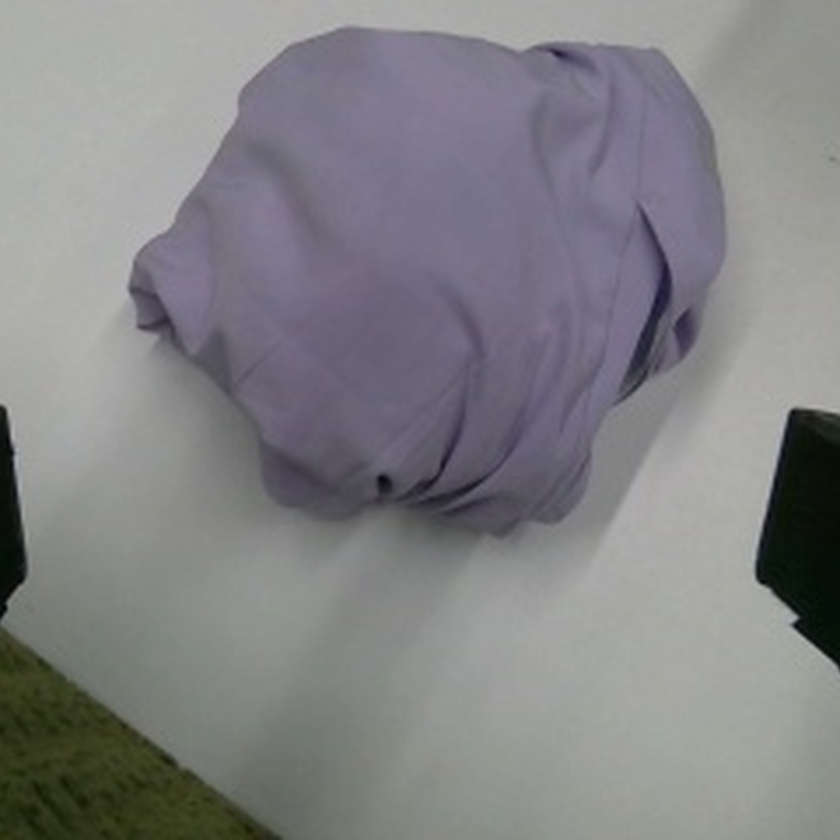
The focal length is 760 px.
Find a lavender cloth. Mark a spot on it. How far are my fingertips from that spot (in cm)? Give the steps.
Where the fingertips would meet: at (397, 470), depth ≈ 11.4 cm
Lavender cloth: at (428, 271), depth ≈ 18.0 cm
Ahead = object depth - fingertip depth = 18.0 - 11.4 = 6.6 cm
Right of the fingertips ≈ 1.3 cm
Down from the fingertips ≈ -4.3 cm
Total distance = sqrt(ahead^2 + right^2 + down^2) = sqrt(6.6^2 + 1.3^2 + (-4.3)^2) = 8.0 cm
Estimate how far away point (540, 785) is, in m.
0.201
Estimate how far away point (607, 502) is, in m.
0.228
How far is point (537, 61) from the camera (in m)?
0.206
